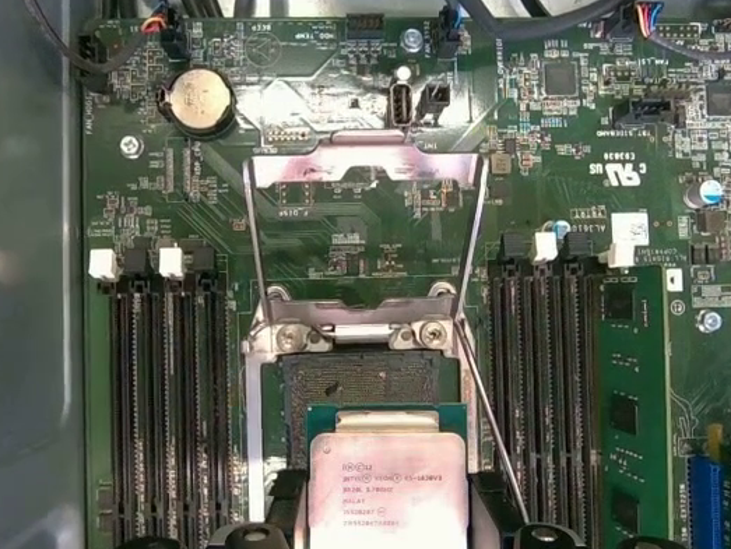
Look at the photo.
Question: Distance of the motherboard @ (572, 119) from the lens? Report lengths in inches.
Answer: ~7.6 inches

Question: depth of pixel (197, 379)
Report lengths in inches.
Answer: ~7.0 inches

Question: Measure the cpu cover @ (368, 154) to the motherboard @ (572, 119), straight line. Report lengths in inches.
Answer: ~3.7 inches

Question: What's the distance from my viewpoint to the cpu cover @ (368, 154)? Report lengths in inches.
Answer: ~5.4 inches

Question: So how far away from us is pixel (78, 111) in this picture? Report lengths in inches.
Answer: ~7.1 inches

